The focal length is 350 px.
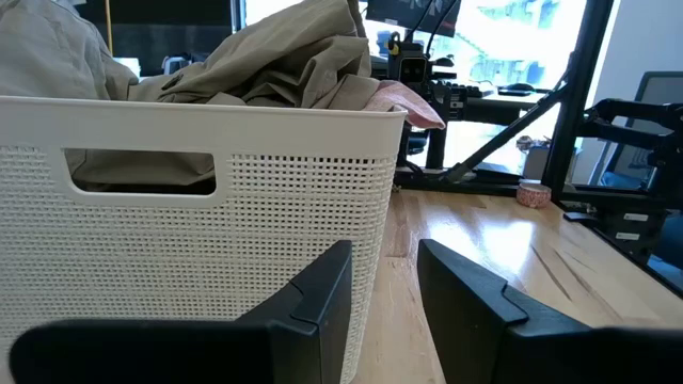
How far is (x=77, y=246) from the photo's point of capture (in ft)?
0.71

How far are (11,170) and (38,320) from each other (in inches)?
4.48

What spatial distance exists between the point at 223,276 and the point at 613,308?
481mm

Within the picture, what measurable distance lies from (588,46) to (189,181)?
84.8cm

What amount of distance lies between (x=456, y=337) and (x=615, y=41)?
3.99 meters

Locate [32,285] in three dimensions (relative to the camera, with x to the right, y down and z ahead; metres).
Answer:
(-0.206, 0.060, 0.226)

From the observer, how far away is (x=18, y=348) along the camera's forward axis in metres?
0.04

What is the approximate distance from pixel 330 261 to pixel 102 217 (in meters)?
0.19

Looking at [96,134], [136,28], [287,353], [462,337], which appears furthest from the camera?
[136,28]

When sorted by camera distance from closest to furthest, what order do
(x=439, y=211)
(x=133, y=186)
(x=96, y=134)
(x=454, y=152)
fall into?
(x=96, y=134) < (x=133, y=186) < (x=439, y=211) < (x=454, y=152)

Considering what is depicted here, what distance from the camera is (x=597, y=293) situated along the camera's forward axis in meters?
0.47

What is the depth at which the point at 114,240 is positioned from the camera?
8.50 inches

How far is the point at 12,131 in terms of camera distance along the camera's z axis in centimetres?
17.9

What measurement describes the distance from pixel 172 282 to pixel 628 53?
3927 mm

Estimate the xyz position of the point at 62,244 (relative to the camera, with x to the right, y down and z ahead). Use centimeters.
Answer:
(-17.7, 3.2, 21.5)

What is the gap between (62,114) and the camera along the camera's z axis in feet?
0.57

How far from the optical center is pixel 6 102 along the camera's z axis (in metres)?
0.17

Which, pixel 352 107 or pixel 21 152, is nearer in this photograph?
pixel 21 152

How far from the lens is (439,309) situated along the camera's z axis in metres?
0.09

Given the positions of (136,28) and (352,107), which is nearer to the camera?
(352,107)

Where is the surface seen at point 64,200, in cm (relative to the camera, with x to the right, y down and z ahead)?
(-16.5, 0.3, 20.2)

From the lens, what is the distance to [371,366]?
346 millimetres

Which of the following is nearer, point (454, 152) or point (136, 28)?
point (454, 152)
